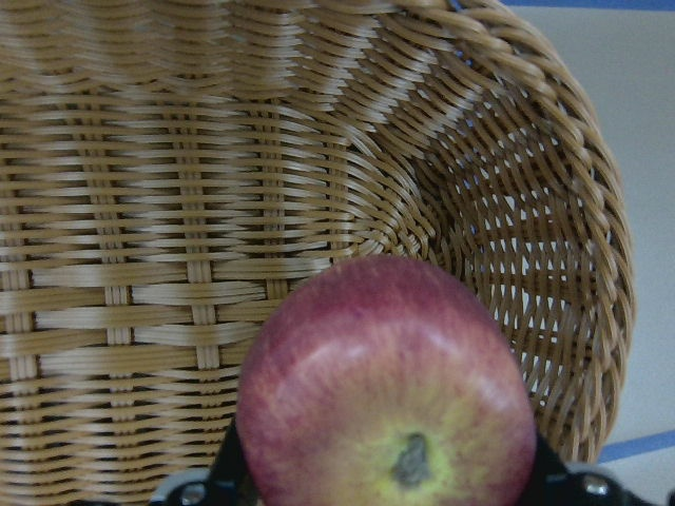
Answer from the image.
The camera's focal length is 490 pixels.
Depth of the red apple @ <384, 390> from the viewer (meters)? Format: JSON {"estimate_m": 0.103}
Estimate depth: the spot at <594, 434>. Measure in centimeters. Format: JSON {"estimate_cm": 17.0}
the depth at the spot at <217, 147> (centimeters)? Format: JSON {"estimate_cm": 19.4}
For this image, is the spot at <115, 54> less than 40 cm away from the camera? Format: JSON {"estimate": true}
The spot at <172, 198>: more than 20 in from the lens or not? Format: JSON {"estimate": false}
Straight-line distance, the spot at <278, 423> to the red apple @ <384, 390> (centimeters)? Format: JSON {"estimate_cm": 2.4}
